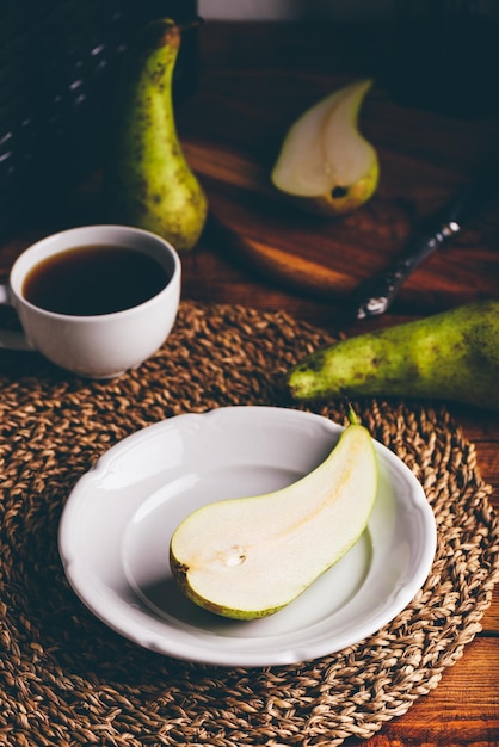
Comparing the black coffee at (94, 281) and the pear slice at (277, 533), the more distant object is the black coffee.
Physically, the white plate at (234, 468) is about 181 mm in length.
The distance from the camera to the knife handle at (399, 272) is 906 mm.
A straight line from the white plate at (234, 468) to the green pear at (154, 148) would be 233 mm long.
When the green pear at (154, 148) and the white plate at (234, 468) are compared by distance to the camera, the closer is the white plate.
